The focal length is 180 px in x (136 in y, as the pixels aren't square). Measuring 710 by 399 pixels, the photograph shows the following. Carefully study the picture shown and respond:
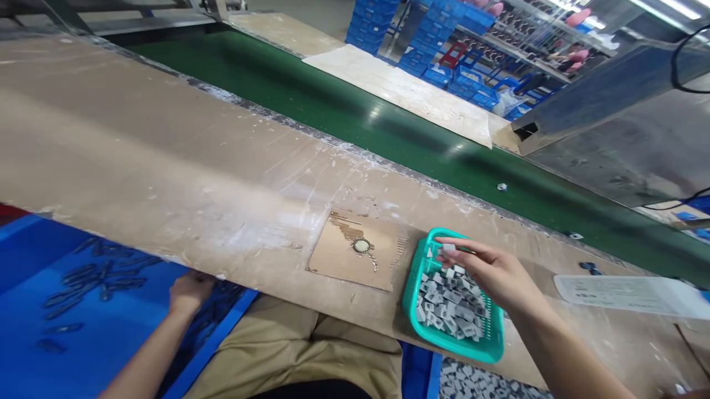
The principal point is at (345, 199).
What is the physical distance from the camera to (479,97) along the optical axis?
98.92 inches

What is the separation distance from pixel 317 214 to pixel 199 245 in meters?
0.18

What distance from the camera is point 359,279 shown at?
286 millimetres

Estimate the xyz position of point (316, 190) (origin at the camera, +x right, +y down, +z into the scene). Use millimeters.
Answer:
(-60, -23, 359)

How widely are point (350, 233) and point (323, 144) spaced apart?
11.28 inches

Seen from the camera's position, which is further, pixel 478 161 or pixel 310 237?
pixel 478 161

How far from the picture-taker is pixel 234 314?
0.30 metres

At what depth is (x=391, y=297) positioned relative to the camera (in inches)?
11.49

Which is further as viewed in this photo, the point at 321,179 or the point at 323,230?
the point at 321,179

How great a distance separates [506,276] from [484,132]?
82.8cm

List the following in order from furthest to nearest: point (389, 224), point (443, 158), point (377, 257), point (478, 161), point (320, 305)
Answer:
point (478, 161) → point (443, 158) → point (389, 224) → point (377, 257) → point (320, 305)

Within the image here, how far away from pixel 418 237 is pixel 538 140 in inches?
33.04

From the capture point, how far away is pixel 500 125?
903mm

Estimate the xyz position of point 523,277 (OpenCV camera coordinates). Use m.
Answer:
(0.209, 0.122, 0.206)

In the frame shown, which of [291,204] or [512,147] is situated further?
[512,147]

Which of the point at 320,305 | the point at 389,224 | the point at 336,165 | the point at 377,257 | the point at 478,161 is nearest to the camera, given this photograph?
the point at 320,305

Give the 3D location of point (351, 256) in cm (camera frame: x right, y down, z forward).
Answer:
(1.0, 13.0, 30.3)

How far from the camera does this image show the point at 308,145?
414 millimetres

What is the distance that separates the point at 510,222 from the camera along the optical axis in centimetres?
47.6

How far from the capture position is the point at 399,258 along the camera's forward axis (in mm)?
322

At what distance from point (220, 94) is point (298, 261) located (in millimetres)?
529

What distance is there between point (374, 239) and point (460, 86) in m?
3.40

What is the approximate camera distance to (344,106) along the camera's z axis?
0.54 metres
